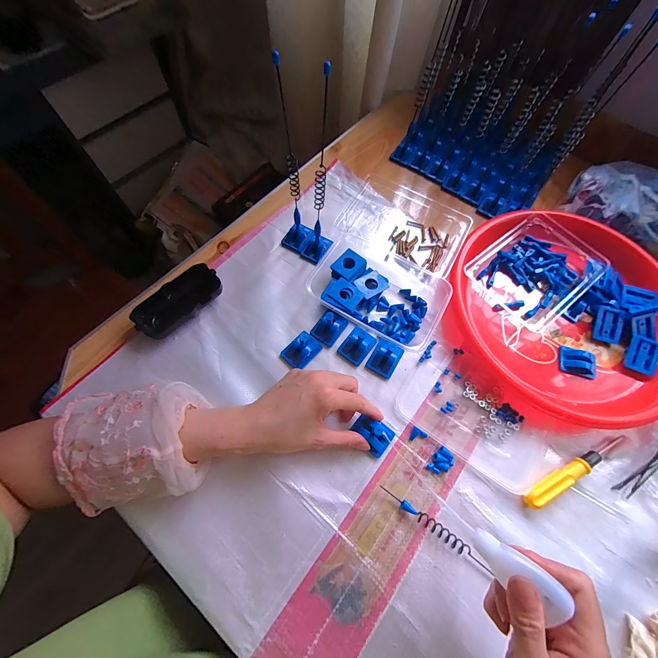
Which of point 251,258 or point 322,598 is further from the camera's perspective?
point 251,258

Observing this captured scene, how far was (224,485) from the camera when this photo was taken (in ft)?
1.036

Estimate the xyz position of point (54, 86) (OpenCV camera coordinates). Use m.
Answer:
(-0.629, -0.556, 0.689)

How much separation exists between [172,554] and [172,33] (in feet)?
3.862

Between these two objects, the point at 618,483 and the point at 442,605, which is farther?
the point at 618,483

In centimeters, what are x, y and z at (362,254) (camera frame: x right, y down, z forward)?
(4.9, -10.8, 43.7)

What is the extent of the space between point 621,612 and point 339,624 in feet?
0.900

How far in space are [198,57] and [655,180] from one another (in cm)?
112.3

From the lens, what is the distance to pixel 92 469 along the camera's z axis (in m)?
0.255

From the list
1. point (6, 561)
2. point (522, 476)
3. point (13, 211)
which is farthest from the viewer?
point (13, 211)

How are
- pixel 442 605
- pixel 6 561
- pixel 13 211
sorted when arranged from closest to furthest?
pixel 6 561
pixel 442 605
pixel 13 211

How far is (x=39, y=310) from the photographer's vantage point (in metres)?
0.881

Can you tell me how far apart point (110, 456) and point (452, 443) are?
33.9cm

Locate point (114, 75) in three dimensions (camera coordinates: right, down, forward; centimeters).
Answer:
(-54.7, -64.6, 76.7)

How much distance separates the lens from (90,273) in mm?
911

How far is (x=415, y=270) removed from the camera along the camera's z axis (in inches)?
17.30

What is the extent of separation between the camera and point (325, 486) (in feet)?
1.053

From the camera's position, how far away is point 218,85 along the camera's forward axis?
91.2 cm

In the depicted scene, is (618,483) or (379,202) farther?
(379,202)

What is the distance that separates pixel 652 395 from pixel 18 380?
1633mm

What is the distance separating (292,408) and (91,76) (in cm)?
97.8

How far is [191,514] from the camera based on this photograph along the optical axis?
30.3cm

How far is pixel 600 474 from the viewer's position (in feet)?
1.105
